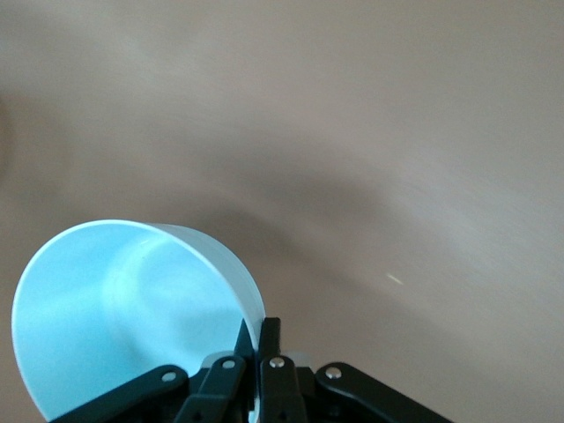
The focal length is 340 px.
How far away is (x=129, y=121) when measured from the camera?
31.6 cm

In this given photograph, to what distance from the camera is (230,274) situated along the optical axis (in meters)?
0.144

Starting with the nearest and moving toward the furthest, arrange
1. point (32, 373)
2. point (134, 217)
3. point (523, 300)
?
point (32, 373) < point (523, 300) < point (134, 217)

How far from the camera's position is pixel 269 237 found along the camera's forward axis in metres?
0.282

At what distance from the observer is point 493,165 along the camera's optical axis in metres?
0.239

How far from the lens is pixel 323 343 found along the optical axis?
27.0 centimetres

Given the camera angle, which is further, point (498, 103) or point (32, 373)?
point (498, 103)

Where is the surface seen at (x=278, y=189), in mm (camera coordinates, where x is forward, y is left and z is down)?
(280, 5, -19)

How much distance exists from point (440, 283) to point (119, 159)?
0.972 feet

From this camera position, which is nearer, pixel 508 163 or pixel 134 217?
pixel 508 163

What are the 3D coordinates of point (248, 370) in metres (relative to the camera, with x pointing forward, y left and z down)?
(0.124, 0.013, 0.058)

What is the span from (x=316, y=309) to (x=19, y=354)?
188 millimetres

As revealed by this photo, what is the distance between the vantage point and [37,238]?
0.346 metres

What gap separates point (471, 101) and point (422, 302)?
150mm

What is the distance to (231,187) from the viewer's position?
290 millimetres

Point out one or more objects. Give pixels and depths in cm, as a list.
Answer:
- blue bowl (115, 317): 18.8 cm

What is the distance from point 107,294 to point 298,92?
200 mm

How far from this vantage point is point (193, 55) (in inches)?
11.77
